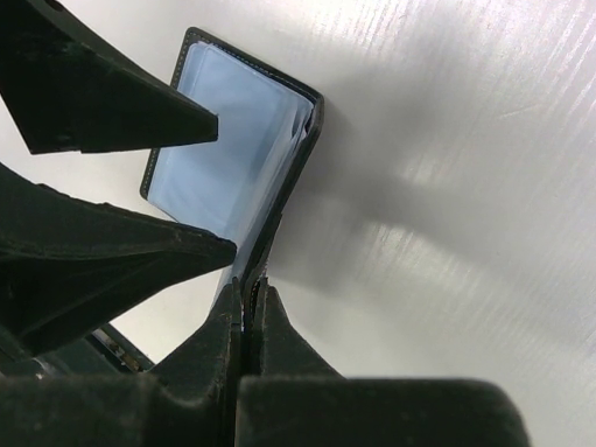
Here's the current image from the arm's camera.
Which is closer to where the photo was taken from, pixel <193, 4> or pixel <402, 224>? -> Pixel <402, 224>.
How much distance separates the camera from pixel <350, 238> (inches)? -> About 8.6 inches.
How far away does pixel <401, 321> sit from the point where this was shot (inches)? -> About 8.4 inches.
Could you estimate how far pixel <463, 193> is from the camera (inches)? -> About 7.5 inches.
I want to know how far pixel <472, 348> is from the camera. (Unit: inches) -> About 7.8 inches.
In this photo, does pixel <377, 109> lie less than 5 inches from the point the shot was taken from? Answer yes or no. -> No.
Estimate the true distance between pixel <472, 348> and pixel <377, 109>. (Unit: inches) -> About 4.4 inches.
